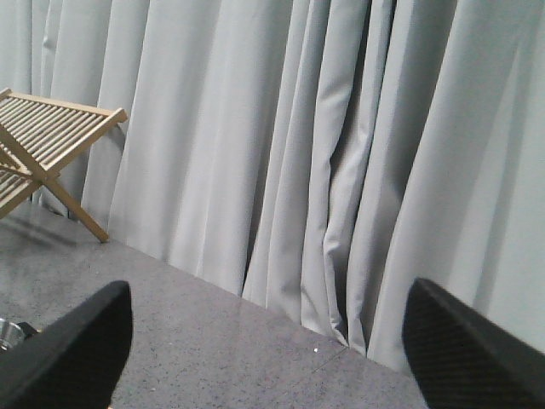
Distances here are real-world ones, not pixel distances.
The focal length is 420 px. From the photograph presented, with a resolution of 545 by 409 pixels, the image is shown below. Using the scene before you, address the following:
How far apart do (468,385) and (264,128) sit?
0.646 meters

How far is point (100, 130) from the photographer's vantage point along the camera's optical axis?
814 mm

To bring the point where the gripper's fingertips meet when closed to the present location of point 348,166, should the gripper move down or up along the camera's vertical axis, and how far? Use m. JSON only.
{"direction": "up", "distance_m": 0.072}

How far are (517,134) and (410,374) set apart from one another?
0.336m

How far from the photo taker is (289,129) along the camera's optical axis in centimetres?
63.1

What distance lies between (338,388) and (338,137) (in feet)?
1.076

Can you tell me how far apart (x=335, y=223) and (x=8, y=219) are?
747 millimetres

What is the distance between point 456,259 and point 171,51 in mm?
610

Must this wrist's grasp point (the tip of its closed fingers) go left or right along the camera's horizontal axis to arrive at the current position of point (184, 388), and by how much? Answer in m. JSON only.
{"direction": "left", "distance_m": 0.096}

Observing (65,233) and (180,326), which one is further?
(65,233)

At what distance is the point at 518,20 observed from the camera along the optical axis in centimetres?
50.9

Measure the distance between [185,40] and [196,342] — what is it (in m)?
0.543

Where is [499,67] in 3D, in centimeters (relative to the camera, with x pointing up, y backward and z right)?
(15.6, -51.6, 27.5)

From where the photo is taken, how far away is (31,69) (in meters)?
1.104

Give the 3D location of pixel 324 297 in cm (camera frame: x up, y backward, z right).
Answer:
(-15.1, -61.5, 7.3)

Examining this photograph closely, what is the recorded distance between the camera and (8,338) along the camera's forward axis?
0.842 ft

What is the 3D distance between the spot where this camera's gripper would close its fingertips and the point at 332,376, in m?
0.446

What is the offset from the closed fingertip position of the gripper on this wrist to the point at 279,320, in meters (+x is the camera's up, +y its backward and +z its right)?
(-0.162, -0.528, 0.006)

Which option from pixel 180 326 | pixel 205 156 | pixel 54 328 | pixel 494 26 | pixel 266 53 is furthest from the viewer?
pixel 205 156

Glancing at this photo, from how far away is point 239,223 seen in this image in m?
0.715

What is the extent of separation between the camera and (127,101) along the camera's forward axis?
881 mm

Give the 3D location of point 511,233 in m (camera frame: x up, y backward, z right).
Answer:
(-0.047, -0.521, 0.292)

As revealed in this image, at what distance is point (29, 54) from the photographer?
1.107 meters

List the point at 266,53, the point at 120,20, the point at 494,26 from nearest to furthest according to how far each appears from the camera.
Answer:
the point at 494,26
the point at 266,53
the point at 120,20

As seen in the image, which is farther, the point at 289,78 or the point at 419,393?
the point at 289,78

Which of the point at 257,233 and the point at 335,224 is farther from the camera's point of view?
the point at 257,233

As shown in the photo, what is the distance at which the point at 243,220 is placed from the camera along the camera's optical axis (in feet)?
2.345
